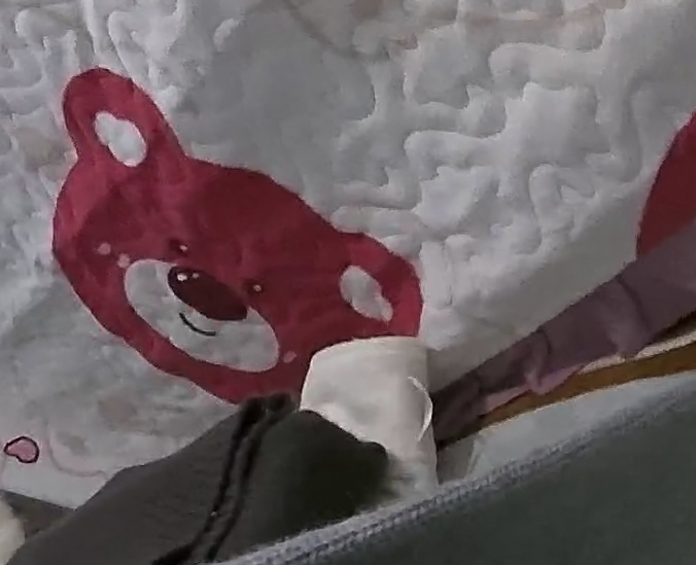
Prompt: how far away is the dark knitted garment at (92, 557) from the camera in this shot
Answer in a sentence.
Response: The distance between the camera and the dark knitted garment at (92, 557) comes out to 14.8 inches.

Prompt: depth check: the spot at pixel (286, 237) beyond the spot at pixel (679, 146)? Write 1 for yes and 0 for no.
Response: 1

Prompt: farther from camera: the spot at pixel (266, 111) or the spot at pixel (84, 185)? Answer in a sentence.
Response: Looking at the spot at pixel (266, 111) and the spot at pixel (84, 185), the one further back is the spot at pixel (84, 185).

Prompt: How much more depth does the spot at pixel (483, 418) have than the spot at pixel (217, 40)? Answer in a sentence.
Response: Seen from the camera, the spot at pixel (483, 418) lies further off than the spot at pixel (217, 40) by about 3.9 inches.

